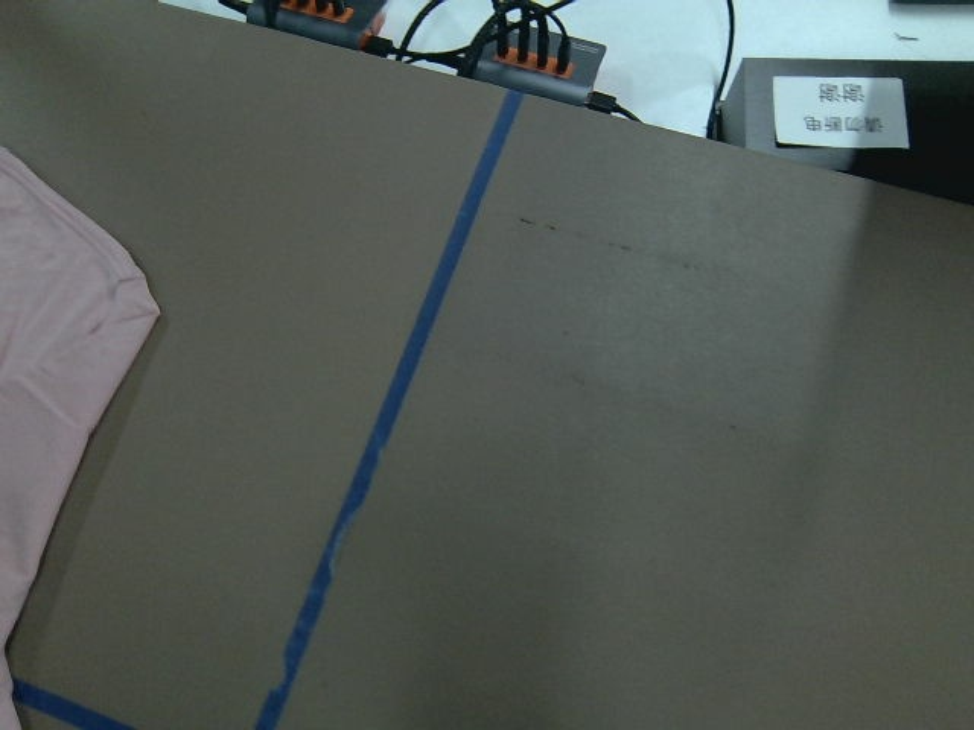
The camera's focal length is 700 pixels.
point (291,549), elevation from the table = 0.0 inches
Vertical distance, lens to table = 14.6 inches
